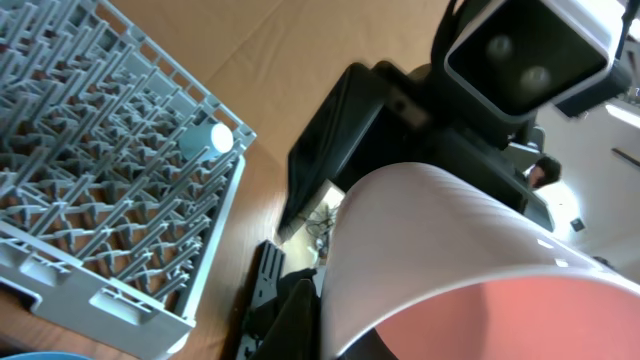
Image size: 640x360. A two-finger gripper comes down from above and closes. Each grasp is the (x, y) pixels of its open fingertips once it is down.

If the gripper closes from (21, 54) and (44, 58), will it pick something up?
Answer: Yes

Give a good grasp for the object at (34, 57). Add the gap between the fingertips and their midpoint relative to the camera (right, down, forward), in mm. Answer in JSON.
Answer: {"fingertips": [[17, 54], [46, 59]], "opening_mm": 35, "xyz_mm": [-409, -175, 455]}

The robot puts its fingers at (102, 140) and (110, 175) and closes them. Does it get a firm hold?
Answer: Yes

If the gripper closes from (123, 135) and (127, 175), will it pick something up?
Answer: No

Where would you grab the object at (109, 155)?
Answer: [[107, 141], [125, 155]]

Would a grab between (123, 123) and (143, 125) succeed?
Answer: No

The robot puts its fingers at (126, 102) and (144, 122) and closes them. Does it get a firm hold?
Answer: No

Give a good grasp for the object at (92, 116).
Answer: [[108, 87], [126, 108]]

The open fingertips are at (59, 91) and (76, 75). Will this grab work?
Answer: Yes

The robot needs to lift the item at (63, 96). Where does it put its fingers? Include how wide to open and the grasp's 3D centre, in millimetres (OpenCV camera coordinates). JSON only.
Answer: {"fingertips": [[54, 70], [86, 98]], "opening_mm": 51, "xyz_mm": [-376, -143, 480]}

